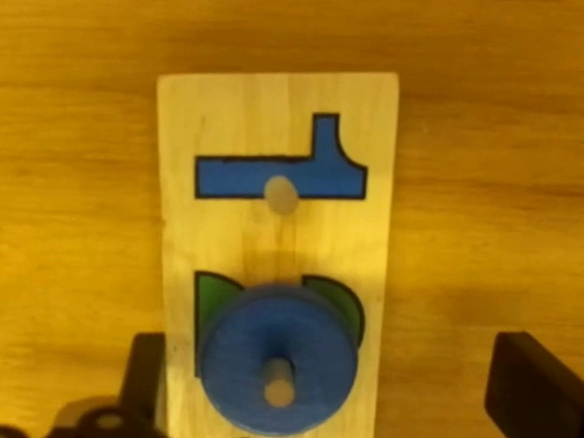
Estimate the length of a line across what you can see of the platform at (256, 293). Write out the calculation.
Actual size: about 5.6 cm
Edges: (163, 293), (384, 293)
Size in pixels = 384 - 163 = 221 px
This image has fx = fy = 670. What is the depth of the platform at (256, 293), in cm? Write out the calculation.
Distance from the camera = focal length * actual size / size in pixels = 670 * 5.6 / 221 = 17.0 cm
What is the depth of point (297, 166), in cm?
16.2
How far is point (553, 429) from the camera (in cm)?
13.5
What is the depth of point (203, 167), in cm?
16.3
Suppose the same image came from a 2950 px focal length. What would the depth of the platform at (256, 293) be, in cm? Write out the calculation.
Distance from the camera = focal length * actual size / size in pixels = 2950 * 5.6 / 221 = 74.8 cm
